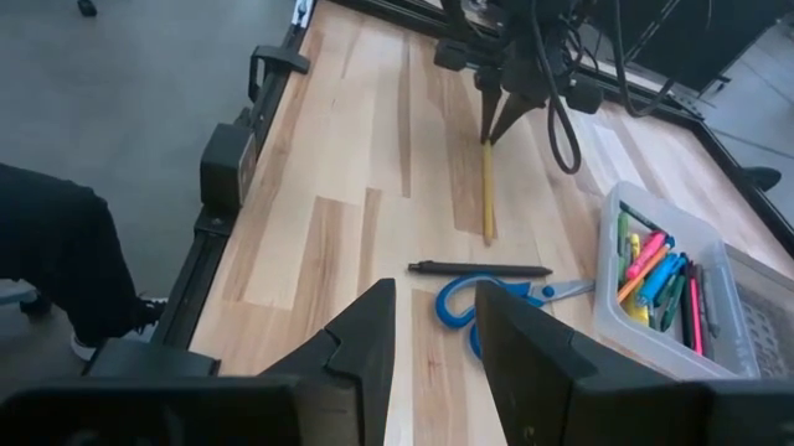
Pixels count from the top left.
### How does the arm need to move the fingertips, in the gripper frame, to reach the green pen at (676, 292)? Give it in m. Use signs: + is right and down and forward.
(0.271, 0.150, 0.259)

### How far would my fingertips travel in a straight line to get to the black pen at (428, 266)? Give it in m.
0.224

### Measure the sideways offset of the pink marker at (658, 239) from the jaws. Give it in m. Use signs: + is right.
0.282

### In gripper-forward terms, how far away is the pink marker at (658, 239) from the tips? Give it in m.
0.321

